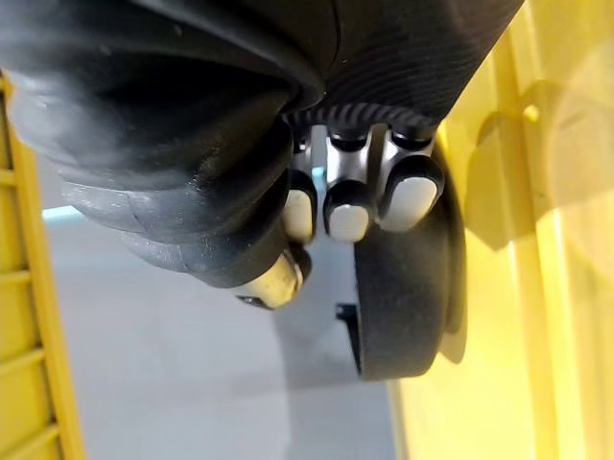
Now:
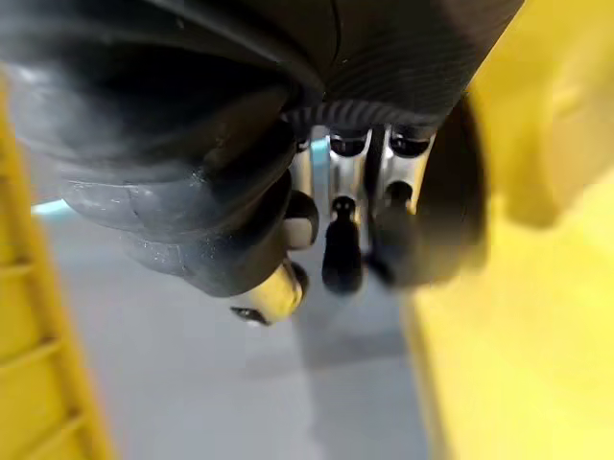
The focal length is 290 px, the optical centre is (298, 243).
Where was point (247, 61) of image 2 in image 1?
on the gripper
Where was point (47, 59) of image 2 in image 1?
on the gripper
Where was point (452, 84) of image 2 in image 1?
on the gripper
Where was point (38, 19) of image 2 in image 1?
on the gripper
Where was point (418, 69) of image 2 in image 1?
on the gripper
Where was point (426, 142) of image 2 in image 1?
on the gripper
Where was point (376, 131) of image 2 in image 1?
on the gripper
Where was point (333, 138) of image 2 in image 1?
on the gripper
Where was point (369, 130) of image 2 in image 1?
on the gripper
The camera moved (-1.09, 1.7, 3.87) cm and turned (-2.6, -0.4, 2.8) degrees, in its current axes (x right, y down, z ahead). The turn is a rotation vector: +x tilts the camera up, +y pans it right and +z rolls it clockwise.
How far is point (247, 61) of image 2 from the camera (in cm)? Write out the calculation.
Match in image 1: it moves with the camera, so can't triangulate
Estimated depth ≈ 5.1 cm
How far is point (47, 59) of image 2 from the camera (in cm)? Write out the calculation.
Match in image 1: it moves with the camera, so can't triangulate
Estimated depth ≈ 3.7 cm
